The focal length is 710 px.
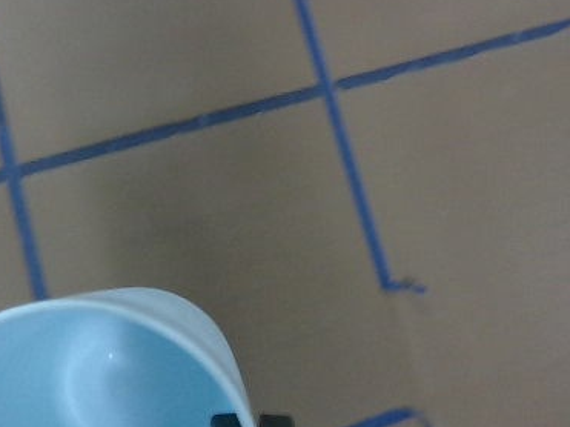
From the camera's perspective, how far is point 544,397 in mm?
549

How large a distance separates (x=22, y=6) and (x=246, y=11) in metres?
0.168

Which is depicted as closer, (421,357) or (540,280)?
(421,357)

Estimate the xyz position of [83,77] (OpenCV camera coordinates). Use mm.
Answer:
(-146, -99, 507)

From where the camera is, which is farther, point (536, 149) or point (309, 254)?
point (536, 149)

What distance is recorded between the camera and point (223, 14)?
1.778ft

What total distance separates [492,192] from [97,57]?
0.317 meters

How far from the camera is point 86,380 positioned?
20.5cm

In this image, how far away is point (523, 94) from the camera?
1.941 ft

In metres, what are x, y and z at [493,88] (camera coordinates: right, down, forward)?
(0.165, -0.100, 0.586)

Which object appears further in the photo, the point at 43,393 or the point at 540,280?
the point at 540,280

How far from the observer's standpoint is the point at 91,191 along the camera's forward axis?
19.43 inches

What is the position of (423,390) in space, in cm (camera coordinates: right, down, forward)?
(9.8, 12.7, 52.7)

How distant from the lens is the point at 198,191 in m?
0.512

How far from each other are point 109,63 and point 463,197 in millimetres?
285

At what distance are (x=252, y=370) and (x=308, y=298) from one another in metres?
0.065

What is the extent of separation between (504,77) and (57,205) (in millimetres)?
364

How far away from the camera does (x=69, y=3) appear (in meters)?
0.514

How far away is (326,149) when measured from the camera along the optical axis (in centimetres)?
54.2

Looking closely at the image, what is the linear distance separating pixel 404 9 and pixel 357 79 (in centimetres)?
7.4

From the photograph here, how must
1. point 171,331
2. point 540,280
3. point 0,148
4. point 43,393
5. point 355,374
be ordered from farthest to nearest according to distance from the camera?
point 540,280 → point 355,374 → point 0,148 → point 43,393 → point 171,331

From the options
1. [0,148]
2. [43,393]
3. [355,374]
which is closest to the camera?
[43,393]

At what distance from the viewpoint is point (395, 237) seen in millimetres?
542
